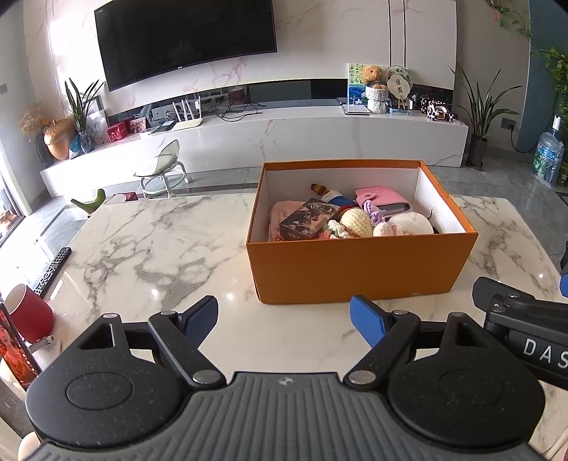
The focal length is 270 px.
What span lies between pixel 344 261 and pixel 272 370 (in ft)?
0.517

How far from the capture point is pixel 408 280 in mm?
327

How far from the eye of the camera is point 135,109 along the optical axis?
1582 mm

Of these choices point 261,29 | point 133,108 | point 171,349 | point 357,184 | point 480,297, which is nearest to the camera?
point 171,349

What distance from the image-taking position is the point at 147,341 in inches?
3.35

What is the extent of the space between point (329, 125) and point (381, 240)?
1.289 m

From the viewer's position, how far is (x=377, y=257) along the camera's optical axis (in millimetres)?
299

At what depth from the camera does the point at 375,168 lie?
0.445 meters

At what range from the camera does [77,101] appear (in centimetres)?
133.3

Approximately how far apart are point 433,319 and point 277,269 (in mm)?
231

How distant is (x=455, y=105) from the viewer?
1.395m

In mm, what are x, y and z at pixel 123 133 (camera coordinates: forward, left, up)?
(1608, 1208, 772)

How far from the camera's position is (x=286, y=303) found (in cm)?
36.4

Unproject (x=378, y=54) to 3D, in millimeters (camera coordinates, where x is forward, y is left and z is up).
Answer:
(1276, -579, 1127)

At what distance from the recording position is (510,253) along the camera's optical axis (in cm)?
38.2

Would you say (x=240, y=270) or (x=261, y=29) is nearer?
(x=240, y=270)

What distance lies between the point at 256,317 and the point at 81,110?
2.126 metres

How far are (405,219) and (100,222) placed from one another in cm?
70.0

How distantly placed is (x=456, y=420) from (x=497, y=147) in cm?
242.5

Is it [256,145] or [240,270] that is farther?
[256,145]

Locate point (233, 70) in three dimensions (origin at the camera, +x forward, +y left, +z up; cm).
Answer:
(141.3, 32.6, 105.2)

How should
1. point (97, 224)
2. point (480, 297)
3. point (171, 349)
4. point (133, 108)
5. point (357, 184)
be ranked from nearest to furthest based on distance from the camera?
point (171, 349) < point (480, 297) < point (357, 184) < point (97, 224) < point (133, 108)

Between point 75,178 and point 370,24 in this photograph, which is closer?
point 370,24
